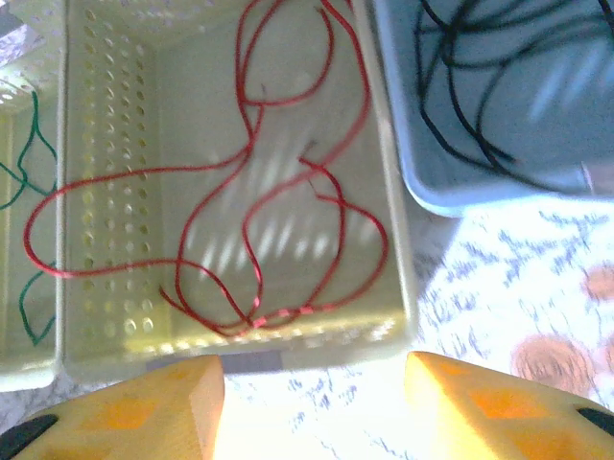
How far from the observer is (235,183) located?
29.0 centimetres

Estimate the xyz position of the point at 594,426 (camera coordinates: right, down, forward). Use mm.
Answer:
(45, 31, 59)

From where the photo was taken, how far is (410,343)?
15.3cm

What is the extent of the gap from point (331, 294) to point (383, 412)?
0.079 metres

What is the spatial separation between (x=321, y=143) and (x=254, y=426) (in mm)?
205

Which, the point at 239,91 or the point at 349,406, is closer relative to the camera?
the point at 349,406

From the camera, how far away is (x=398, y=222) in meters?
0.162

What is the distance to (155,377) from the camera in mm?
78

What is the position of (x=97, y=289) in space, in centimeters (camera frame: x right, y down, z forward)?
(-14.1, 4.0, 24.6)

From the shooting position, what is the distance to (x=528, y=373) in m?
0.206

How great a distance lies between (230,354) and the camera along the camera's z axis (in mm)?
182

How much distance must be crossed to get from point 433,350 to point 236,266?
0.482ft

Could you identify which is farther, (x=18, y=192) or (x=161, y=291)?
(x=18, y=192)

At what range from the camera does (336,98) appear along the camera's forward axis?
0.269m

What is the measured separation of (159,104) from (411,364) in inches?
12.69

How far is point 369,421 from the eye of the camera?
232 mm
